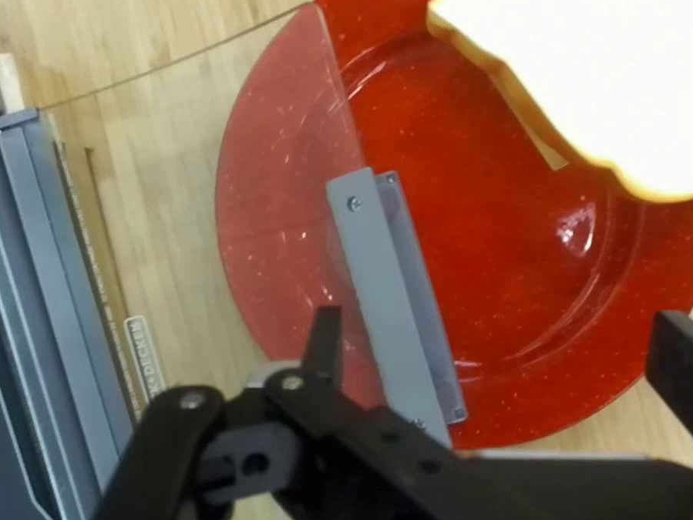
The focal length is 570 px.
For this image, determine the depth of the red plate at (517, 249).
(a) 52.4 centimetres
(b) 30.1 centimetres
b
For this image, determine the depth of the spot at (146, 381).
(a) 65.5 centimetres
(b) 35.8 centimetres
b
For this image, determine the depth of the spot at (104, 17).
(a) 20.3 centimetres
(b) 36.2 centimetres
b
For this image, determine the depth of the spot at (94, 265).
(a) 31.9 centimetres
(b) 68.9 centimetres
a
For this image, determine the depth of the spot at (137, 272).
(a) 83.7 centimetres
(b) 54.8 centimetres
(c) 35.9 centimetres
c
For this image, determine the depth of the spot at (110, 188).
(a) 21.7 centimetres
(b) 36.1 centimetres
b
